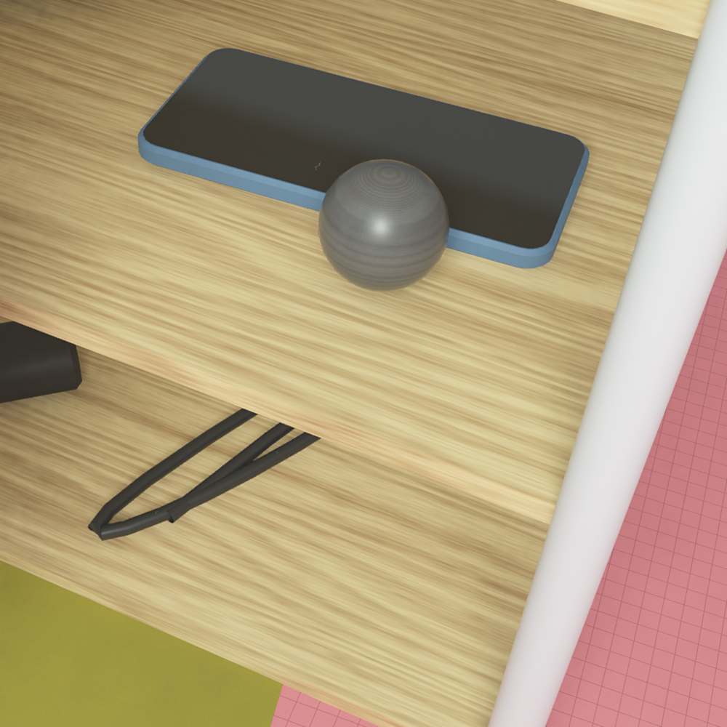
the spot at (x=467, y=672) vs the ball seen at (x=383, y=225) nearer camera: the ball seen at (x=383, y=225)
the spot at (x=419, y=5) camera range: 489 mm
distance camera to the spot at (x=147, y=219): 381 mm
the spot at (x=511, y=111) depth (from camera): 439 mm
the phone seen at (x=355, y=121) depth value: 413 mm
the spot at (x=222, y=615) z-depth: 450 mm
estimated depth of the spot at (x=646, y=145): 430 mm
